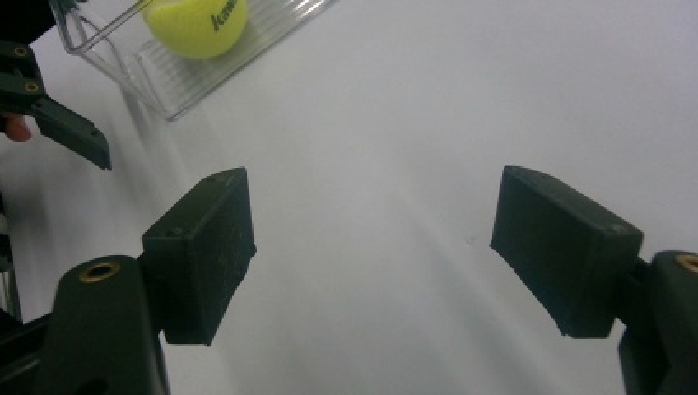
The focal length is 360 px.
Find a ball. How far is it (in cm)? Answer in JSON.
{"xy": [198, 22], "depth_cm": 21.9}
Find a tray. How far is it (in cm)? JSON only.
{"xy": [249, 50], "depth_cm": 26.0}
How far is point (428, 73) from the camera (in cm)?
21.1
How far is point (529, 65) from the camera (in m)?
0.194
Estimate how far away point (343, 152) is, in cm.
20.7
